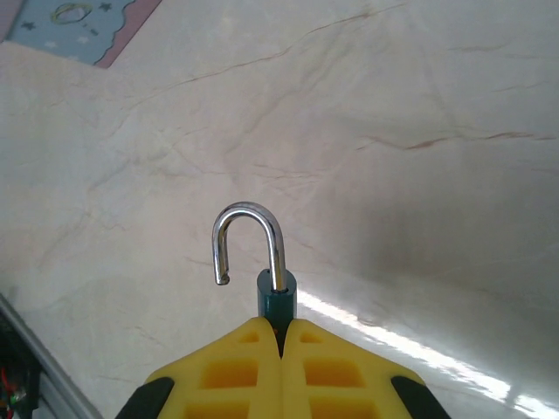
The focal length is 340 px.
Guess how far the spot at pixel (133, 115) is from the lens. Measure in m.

Around 0.222 m.

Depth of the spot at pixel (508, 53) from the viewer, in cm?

I'd estimate 10.0 cm.

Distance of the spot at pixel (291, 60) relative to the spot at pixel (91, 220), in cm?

They're about 20.2 cm apart.

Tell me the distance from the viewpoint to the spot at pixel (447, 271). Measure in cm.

The camera is 11.3 cm from the spot at pixel (447, 271).

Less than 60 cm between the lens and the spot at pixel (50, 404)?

Yes

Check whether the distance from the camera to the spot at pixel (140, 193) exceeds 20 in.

No

